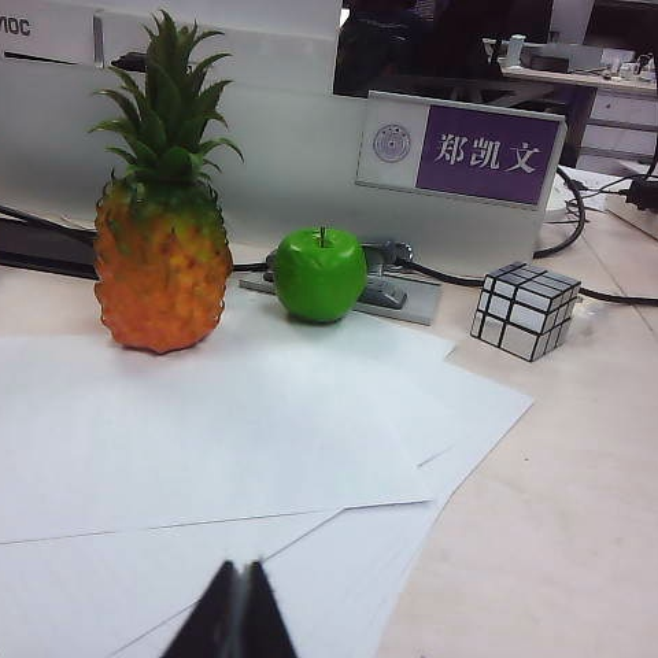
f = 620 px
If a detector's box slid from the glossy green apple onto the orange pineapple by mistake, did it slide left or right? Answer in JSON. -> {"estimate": "left"}
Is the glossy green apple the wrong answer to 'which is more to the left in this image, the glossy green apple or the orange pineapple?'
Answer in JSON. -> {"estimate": "yes"}
